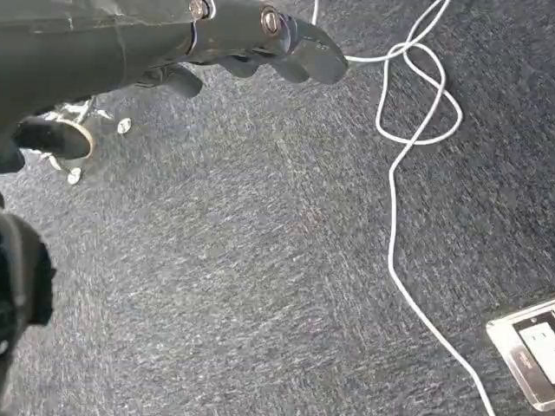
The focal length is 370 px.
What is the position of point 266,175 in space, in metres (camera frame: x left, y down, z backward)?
(0.023, -0.064, -0.728)

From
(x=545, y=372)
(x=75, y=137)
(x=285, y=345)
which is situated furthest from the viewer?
(x=75, y=137)

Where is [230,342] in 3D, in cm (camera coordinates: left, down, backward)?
(8.3, 23.3, -63.7)

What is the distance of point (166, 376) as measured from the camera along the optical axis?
664 mm

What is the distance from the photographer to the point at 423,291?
0.542 meters

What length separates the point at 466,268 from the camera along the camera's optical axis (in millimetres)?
530

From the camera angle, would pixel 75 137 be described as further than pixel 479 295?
Yes

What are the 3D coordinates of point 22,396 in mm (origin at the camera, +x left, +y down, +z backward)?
(567, 419, -784)

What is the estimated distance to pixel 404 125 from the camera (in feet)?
2.116

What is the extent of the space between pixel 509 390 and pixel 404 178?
32.0cm

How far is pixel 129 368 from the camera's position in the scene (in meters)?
0.701

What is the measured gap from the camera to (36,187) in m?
1.029

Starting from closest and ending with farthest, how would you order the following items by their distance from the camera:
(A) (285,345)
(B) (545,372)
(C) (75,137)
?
(B) (545,372) < (A) (285,345) < (C) (75,137)

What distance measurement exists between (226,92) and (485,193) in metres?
0.566

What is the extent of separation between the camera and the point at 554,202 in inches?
20.24

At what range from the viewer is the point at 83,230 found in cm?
89.0

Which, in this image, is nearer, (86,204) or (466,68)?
(466,68)

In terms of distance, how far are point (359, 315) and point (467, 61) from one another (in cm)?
46.1

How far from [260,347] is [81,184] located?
661 mm

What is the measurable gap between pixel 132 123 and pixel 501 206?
0.831 m

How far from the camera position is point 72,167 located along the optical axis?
98.1cm

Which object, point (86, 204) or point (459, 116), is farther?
point (86, 204)

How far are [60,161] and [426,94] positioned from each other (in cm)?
91.6
